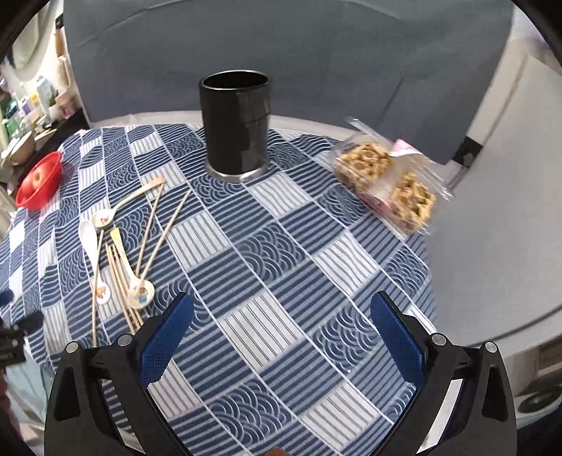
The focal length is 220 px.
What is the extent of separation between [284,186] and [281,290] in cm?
17.5

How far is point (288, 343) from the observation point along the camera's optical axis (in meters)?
0.226

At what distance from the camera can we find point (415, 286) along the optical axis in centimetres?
27.9

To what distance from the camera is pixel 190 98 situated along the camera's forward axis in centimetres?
44.8

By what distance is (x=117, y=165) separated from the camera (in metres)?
0.362

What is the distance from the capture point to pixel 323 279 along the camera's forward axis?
10.82 inches

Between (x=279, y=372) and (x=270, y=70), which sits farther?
(x=270, y=70)

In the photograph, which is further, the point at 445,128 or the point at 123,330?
the point at 445,128

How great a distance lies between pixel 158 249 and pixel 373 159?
397 mm

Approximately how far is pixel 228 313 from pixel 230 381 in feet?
0.273

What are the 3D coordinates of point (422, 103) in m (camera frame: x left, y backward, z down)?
(-0.327, -0.364, -0.289)

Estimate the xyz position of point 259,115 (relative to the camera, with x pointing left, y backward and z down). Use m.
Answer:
(0.029, -0.275, -0.158)

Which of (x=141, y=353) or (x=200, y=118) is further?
(x=200, y=118)

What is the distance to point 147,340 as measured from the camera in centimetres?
6.4

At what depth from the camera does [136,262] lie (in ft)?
0.841

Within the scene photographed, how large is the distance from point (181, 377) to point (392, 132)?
61.9 cm

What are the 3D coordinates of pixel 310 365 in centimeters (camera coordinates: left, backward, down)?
(-3.4, -21.3, 15.7)

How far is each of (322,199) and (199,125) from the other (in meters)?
0.340

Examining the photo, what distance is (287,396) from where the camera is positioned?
18.9 cm

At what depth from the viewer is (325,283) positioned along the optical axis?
0.272 meters

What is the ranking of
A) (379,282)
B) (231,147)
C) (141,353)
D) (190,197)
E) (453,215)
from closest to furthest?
(141,353) < (379,282) < (231,147) < (190,197) < (453,215)

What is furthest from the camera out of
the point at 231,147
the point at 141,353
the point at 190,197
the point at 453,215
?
the point at 453,215

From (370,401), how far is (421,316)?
14.4 centimetres
